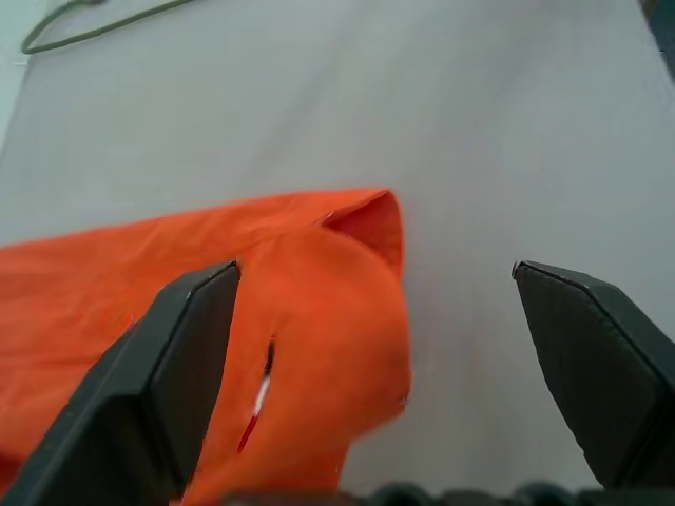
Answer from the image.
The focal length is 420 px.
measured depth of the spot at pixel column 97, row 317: 0.190 meters
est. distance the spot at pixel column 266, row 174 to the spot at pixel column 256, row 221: 0.047 meters
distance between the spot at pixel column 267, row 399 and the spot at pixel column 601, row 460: 0.092 meters
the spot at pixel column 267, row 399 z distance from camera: 0.132 meters
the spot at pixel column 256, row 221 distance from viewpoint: 0.180 meters
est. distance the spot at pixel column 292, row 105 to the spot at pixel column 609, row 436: 0.212 meters
